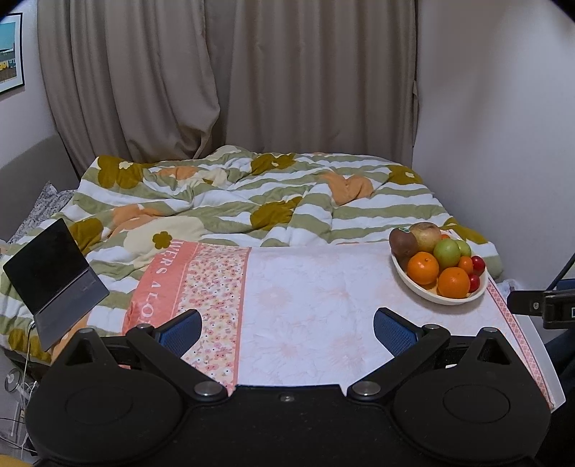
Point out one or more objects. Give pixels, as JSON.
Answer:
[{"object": "laptop", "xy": [54, 276]}]

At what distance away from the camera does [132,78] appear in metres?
1.02

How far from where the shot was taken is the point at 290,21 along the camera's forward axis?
100.8cm

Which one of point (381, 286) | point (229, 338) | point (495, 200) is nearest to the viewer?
point (229, 338)

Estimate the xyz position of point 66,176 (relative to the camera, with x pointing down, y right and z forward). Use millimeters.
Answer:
(-452, -1354, 1178)

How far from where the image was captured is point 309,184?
106.7 centimetres

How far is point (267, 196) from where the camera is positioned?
1.04 metres

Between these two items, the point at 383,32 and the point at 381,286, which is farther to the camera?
the point at 383,32

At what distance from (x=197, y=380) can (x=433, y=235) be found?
48.6 centimetres

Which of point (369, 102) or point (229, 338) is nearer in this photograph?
point (229, 338)

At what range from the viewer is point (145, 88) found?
1068 mm

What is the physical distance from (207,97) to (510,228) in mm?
1482

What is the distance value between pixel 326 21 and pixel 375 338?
4.825ft

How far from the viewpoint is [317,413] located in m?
0.05

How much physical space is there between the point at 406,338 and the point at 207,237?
81.2 centimetres

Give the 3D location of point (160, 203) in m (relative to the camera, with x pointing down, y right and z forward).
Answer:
(-0.185, -0.501, 0.966)

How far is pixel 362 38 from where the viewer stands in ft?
3.53

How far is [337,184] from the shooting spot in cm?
103.9
